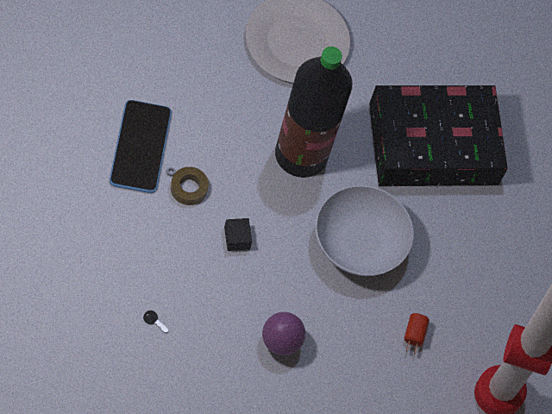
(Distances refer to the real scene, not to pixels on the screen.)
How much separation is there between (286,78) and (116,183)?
0.343 meters

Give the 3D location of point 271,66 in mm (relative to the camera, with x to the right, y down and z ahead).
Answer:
(-8, -233, 2892)

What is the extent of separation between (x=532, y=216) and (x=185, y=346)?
61.8 centimetres

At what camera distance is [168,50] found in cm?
289.4

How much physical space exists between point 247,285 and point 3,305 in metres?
0.380

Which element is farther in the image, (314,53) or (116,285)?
(314,53)

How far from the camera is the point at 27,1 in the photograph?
2.900 m

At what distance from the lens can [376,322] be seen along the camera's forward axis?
2726 mm

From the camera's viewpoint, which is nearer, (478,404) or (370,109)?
(478,404)

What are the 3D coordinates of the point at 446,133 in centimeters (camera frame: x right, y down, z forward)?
(27.6, -12.0, 282.2)

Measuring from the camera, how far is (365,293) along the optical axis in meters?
2.745

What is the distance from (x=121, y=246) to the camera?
272.5 centimetres

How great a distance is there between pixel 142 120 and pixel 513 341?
2.376ft

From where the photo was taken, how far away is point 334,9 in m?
2.956

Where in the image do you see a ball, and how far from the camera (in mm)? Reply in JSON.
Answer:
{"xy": [284, 333], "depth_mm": 2627}

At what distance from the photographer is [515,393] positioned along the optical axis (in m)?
2.637

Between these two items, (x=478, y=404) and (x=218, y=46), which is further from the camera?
(x=218, y=46)

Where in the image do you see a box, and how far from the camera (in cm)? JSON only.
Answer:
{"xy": [437, 135], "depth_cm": 281.8}

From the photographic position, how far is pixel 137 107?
282.9 centimetres
